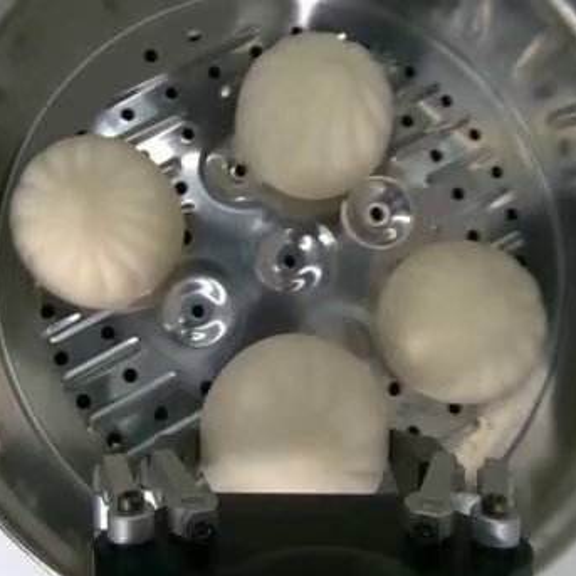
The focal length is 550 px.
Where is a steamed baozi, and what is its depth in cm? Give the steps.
Pixel: (293, 415)
Opposite edges: (204, 413), (388, 413)
Span in pixels = 388 - 204 = 184 px
Real span ~ 7.7 cm
Distance from the camera = focal length * real span / span in pixels = 550 * 7.7 / 184 = 23.0 cm
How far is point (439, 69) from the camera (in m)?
0.284
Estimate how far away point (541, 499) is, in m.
0.206
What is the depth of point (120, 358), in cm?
26.2
